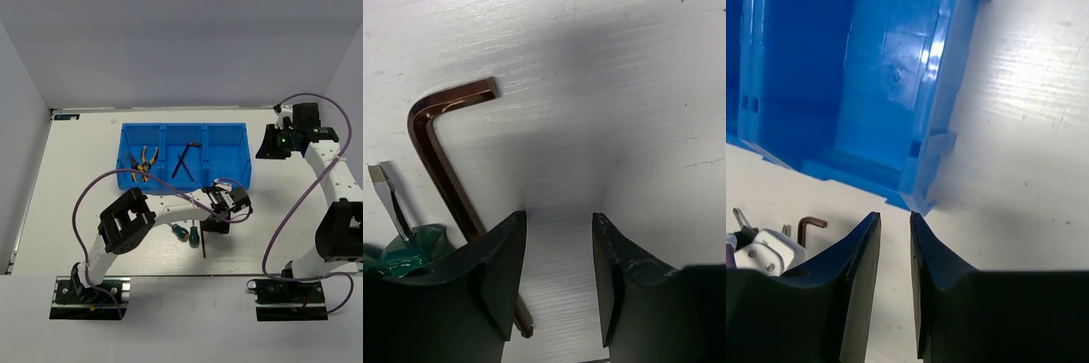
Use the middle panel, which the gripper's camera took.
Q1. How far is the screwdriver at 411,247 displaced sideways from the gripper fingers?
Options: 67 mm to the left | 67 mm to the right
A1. 67 mm to the left

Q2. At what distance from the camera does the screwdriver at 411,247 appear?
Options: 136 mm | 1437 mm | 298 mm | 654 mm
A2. 136 mm

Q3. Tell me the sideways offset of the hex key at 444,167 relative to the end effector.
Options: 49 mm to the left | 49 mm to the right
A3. 49 mm to the left

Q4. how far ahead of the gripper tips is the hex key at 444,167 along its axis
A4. 7 mm

